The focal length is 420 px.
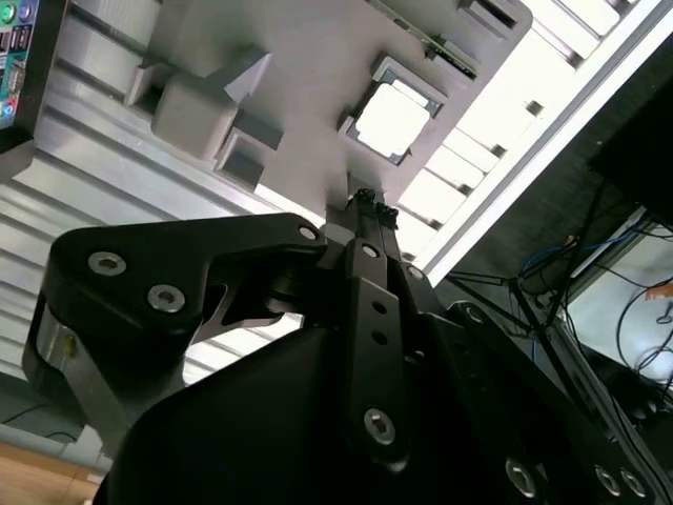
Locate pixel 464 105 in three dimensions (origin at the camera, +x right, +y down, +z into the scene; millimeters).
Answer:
(96, -107, 306)

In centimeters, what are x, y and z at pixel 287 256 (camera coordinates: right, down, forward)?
(-1.2, 0.1, 10.6)

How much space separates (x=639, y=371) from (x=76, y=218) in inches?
69.35

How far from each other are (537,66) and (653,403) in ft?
6.214

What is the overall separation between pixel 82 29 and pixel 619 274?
1407mm

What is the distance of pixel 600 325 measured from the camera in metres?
1.342

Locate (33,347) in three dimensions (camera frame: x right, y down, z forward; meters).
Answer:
(-0.058, 0.019, 0.080)

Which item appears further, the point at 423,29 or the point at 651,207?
the point at 651,207

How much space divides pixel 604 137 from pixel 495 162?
106.7 cm

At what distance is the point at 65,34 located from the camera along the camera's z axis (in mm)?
290

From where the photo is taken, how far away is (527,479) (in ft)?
0.217

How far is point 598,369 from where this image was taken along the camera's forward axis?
153.0cm

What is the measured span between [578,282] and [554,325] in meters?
0.250

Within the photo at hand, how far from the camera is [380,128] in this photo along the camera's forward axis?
302 mm

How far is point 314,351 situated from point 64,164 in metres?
0.352

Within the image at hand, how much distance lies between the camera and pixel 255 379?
7.0 cm

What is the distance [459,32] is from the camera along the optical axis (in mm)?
281

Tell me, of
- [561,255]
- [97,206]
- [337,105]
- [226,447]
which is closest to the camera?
[226,447]

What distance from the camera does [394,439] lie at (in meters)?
0.063

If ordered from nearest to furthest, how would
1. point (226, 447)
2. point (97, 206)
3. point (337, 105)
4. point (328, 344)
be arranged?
point (226, 447) < point (328, 344) < point (337, 105) < point (97, 206)

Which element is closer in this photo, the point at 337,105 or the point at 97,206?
the point at 337,105

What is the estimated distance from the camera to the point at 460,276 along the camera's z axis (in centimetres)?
137.9

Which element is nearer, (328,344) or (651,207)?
(328,344)
